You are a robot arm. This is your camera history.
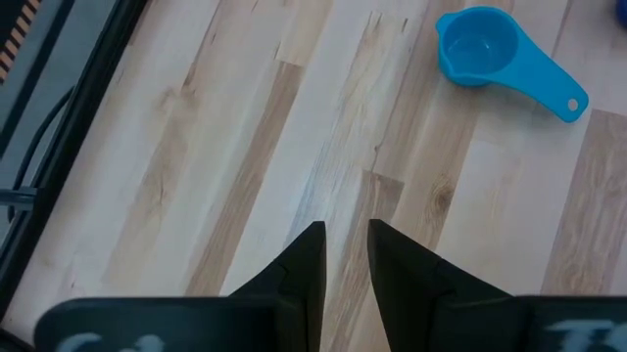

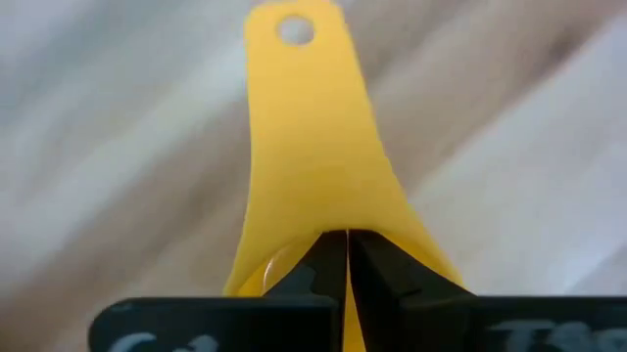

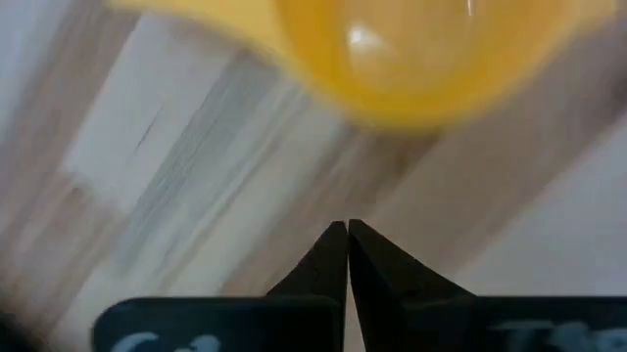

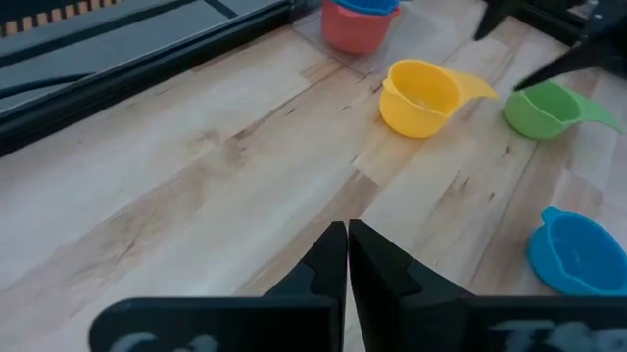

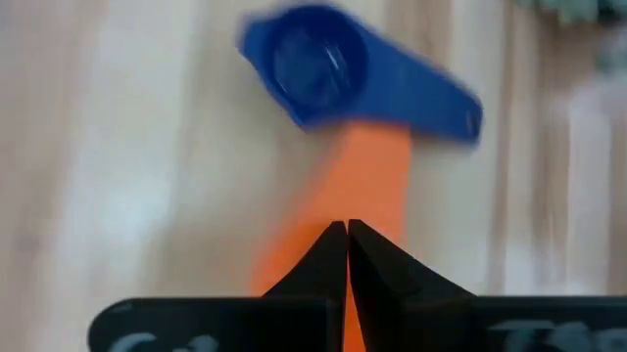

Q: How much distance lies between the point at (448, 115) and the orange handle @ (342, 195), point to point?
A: ~7.3 centimetres
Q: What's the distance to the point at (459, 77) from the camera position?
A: ~17.6 centimetres
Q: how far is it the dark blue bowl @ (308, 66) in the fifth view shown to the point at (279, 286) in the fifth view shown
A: ~10.8 centimetres
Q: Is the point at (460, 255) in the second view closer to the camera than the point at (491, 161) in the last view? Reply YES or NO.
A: YES
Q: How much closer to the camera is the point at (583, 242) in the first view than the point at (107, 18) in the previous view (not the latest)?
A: 7.0 centimetres
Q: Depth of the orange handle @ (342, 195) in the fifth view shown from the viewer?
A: ~13.7 centimetres
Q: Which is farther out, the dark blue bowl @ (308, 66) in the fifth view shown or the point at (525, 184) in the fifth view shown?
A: The point at (525, 184) in the fifth view shown
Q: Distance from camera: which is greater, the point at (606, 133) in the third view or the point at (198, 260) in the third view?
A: The point at (198, 260) in the third view
